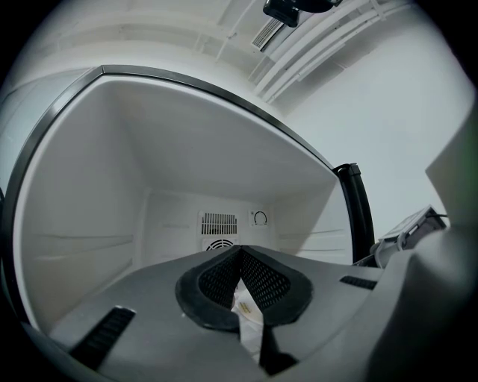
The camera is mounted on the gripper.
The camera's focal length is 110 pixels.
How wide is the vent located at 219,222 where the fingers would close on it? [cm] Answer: 4.8 centimetres.
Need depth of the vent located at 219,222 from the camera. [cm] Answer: 25.3 centimetres.
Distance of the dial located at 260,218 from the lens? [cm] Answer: 31.4 centimetres.
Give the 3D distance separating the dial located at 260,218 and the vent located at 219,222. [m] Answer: 0.123 metres.
